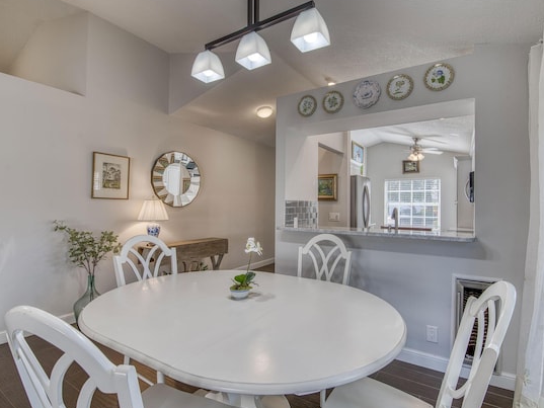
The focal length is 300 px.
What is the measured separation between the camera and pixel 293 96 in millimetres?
3054

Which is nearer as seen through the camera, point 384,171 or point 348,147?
point 348,147

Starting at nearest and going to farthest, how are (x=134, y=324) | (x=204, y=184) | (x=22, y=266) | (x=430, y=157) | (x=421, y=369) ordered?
(x=134, y=324) → (x=421, y=369) → (x=22, y=266) → (x=204, y=184) → (x=430, y=157)

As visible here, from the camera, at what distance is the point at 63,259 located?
3067mm

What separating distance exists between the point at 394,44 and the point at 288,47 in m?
1.01

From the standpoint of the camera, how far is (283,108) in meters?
3.11

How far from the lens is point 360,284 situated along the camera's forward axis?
8.40ft

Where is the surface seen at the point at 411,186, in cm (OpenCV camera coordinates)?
(338, -41, 703)

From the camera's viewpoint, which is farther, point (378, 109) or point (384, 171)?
point (384, 171)

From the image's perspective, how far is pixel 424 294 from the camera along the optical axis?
2.24 meters

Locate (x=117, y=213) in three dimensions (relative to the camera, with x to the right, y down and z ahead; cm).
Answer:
(-174, 10, 347)

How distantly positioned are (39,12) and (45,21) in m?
0.25

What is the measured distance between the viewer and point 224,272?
2195mm

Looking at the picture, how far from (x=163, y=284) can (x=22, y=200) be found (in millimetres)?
1899

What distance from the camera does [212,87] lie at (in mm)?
3573

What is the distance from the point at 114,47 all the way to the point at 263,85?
1677 millimetres

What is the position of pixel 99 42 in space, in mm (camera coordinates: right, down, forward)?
(-1810, -1713, 3251)

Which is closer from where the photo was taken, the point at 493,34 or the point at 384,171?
the point at 493,34

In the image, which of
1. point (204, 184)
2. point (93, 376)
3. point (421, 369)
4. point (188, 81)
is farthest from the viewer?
point (204, 184)

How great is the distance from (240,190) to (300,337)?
4.25 metres

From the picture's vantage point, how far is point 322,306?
145cm

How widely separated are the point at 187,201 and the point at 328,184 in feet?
7.11

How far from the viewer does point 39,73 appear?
12.3 feet
